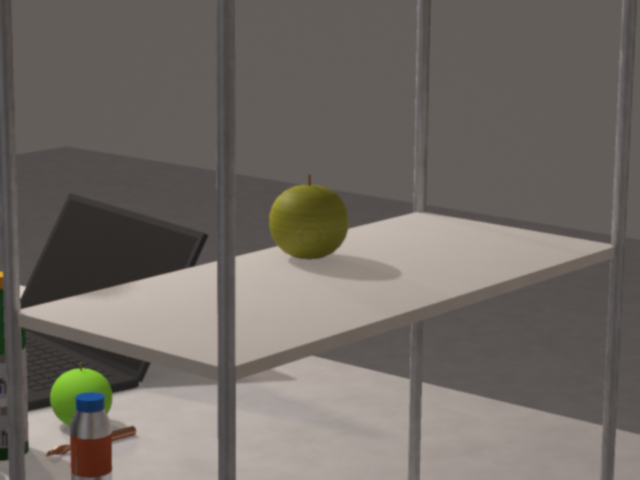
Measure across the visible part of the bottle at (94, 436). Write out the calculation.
Physical size: about 4.2 cm
Edges: (70, 436), (111, 436)
Size in the image = 111 - 70 = 41 px
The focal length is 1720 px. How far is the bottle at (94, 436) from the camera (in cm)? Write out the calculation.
Depth = focal length * physical size / size in the image = 1720 * 4.2 / 41 = 176.2 cm
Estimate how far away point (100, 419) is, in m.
1.794
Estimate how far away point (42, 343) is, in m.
2.296
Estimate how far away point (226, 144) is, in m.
1.119
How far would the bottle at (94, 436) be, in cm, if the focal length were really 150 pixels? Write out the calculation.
Depth = focal length * physical size / size in the image = 150 * 4.2 / 41 = 15.4 cm
